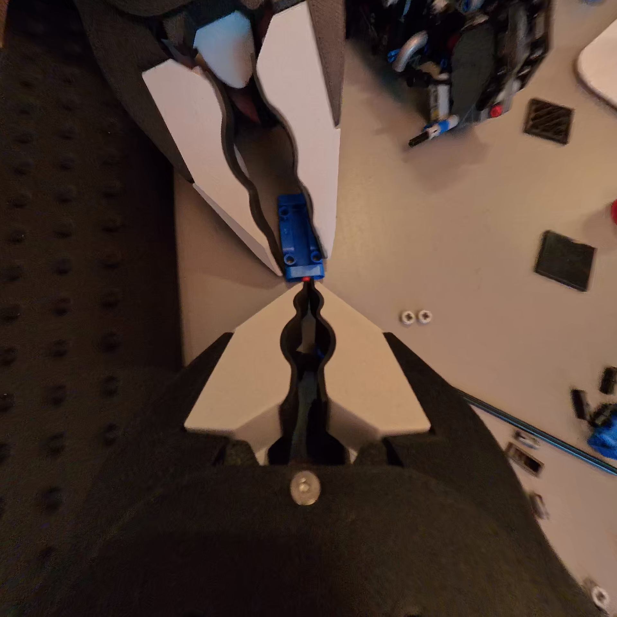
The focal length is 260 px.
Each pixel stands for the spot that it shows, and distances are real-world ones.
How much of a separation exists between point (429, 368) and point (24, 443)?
6.77 inches

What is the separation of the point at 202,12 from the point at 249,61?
24 millimetres

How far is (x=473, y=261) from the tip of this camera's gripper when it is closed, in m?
0.11

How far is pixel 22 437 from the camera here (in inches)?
4.53

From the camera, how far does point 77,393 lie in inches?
4.74

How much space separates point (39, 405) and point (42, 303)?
0.05 metres

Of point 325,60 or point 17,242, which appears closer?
point 325,60

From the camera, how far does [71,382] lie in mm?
122

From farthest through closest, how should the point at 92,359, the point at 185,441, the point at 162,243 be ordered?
1. the point at 162,243
2. the point at 92,359
3. the point at 185,441

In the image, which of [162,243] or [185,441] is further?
[162,243]

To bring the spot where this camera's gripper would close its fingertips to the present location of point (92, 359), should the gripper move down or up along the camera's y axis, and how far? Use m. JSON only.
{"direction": "down", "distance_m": 0.039}

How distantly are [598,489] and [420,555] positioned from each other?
0.17 metres

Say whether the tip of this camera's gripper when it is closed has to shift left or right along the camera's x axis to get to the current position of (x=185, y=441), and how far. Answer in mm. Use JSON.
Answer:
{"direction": "left", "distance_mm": 29}

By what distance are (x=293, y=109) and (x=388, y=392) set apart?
0.12 metres

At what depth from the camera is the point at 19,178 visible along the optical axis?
14.5cm

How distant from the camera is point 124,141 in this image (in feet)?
0.51

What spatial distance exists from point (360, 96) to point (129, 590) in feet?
0.86

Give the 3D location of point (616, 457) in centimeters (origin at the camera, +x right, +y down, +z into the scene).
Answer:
(15.5, 7.5, 13.0)

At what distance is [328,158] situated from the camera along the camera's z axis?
12.1 cm

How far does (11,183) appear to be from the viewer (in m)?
0.14

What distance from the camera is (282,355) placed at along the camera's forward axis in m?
0.09

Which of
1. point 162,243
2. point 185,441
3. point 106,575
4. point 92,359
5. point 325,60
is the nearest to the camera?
point 106,575

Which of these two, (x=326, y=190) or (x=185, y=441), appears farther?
(x=326, y=190)

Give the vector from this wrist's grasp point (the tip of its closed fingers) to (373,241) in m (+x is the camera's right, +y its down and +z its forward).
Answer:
(0.041, -0.028, 0.014)

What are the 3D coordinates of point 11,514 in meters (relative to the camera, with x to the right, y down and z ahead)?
(-0.124, 0.086, 0.108)

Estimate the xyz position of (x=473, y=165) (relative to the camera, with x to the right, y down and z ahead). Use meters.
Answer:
(0.116, -0.100, 0.182)

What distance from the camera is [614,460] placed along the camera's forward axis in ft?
0.46
